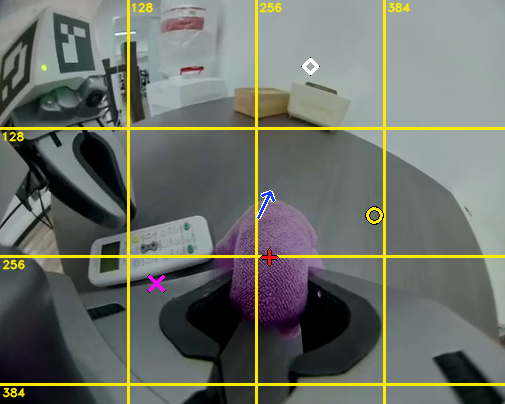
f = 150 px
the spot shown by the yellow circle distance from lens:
203 millimeters
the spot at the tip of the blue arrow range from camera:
218 millimeters
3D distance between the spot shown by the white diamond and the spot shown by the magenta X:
738 millimeters
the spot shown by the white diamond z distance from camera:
418 millimeters
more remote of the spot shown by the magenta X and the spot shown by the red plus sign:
the spot shown by the magenta X
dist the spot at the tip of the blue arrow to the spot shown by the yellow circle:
182 millimeters
